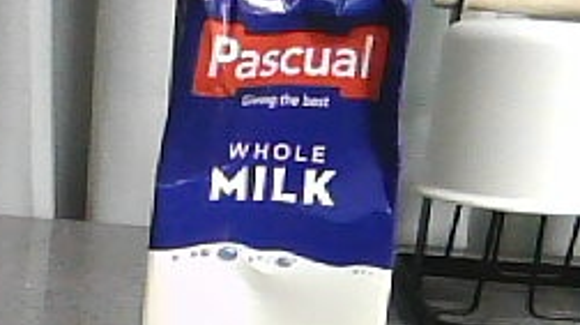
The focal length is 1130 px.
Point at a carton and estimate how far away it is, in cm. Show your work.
Position in the image: (270, 250)
Edge pixels: (151, 235), (394, 259)
Apparent size = √((394 - 151)² + (259 - 235)²) = 244 px
True size ≈ 7.0 cm
Distance from the camera = focal length · true size / apparent size = 1130 · 7.0 / 244 = 32.4 cm
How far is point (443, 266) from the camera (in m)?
0.68
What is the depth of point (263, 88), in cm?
31.4
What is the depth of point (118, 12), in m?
0.73
